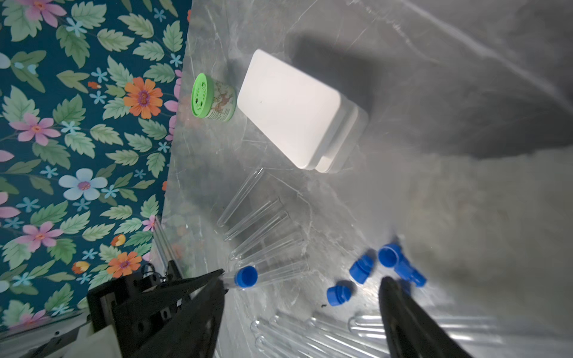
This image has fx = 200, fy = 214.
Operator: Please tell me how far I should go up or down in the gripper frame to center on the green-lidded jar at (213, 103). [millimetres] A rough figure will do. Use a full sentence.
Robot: Aligning the fingers with the green-lidded jar at (213, 103), as seen in the wrist camera, takes a vertical move of 38 millimeters up.
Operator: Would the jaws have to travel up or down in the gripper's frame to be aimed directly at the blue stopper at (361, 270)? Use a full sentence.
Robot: For pointing at the blue stopper at (361, 270), the required vertical shift in the gripper's frame is down.
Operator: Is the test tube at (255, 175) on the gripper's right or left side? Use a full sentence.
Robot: Relative to the gripper, the test tube at (255, 175) is on the left.
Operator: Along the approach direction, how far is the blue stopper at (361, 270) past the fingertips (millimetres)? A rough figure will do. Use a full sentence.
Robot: The gripper's remaining advance to be level with the blue stopper at (361, 270) is 60 millimeters.
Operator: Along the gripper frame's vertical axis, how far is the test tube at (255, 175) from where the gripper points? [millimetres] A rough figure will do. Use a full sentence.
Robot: For the arm to point straight at the test tube at (255, 175), its up/down shift in the gripper frame is 49 millimeters down.
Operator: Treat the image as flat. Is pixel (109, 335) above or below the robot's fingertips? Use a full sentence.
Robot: Pixel (109, 335) appears below the robot's fingertips in the image.
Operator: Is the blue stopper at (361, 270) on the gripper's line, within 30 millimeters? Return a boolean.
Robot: false
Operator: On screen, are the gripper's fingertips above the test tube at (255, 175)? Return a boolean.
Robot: False.
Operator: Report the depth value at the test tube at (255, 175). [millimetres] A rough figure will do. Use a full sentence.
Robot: The distance between the camera and the test tube at (255, 175) comes out to 304 millimeters.
